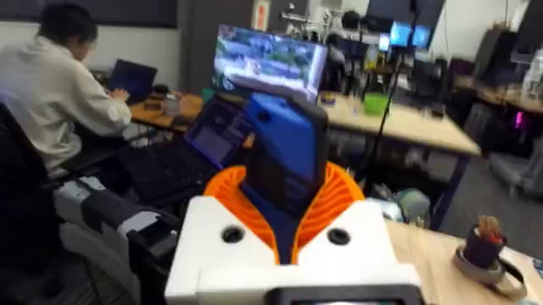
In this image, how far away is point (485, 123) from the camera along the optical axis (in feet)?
15.49

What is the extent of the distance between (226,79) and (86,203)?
61.56 inches

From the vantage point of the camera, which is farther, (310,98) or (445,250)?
(310,98)

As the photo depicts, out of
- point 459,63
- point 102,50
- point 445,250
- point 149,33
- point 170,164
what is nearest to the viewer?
point 445,250

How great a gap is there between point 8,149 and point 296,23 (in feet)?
11.89

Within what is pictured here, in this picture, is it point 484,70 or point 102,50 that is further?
point 484,70

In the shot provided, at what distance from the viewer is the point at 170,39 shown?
381.4 centimetres

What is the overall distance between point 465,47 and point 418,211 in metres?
4.95

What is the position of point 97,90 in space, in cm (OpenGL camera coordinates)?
(-92.3, 30.3, -161.7)

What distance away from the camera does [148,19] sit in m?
3.29

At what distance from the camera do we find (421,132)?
99.83 inches

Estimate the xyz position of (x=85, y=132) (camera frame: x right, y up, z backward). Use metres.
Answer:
(-1.052, 0.086, -1.720)

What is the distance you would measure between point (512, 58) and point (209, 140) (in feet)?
17.51

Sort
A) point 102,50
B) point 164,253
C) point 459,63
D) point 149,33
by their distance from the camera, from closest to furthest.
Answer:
point 164,253 < point 102,50 < point 149,33 < point 459,63

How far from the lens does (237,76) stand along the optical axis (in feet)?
6.26

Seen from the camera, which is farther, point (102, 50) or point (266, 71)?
point (102, 50)

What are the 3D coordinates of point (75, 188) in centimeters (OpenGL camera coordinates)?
(-32.0, -6.5, -49.9)

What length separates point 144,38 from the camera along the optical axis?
11.140 feet

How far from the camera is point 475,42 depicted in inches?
194.60

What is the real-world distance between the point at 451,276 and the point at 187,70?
147.25 inches

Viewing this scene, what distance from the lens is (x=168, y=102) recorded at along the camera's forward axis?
1.99 m

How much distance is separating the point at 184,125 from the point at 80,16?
75.1 cm

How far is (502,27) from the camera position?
4678 mm
